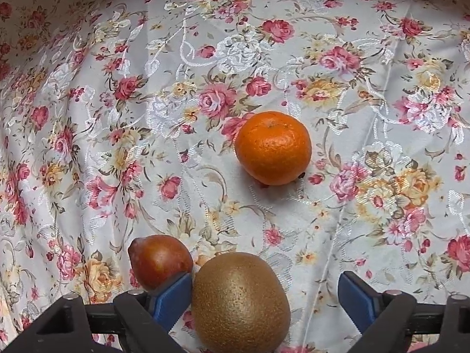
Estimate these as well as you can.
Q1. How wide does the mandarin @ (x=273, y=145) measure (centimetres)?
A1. About 4.2 cm across.

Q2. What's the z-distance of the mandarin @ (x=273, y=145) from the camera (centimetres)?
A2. Depth: 15.4 cm.

